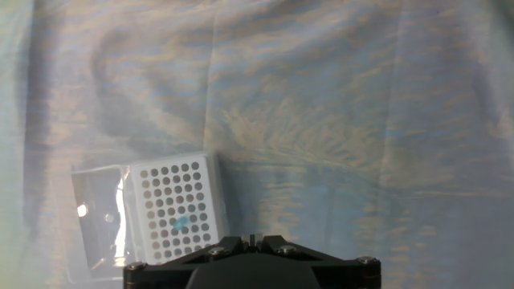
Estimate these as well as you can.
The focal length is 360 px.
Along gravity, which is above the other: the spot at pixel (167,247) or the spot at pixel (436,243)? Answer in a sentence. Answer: It's the spot at pixel (167,247).
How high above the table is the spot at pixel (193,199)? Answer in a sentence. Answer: Its height is 2.1 inches.
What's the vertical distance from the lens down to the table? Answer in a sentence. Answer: The camera is at 16.4 inches.
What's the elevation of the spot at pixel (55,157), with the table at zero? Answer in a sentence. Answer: It's 0.0 inches up.
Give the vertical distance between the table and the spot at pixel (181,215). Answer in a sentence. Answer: It's 2.2 inches up.
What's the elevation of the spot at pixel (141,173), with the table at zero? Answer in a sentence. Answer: Its height is 2.1 inches.
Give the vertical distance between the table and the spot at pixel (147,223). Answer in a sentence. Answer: It's 2.1 inches up.
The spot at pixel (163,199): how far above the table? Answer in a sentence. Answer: It's 2.1 inches up.
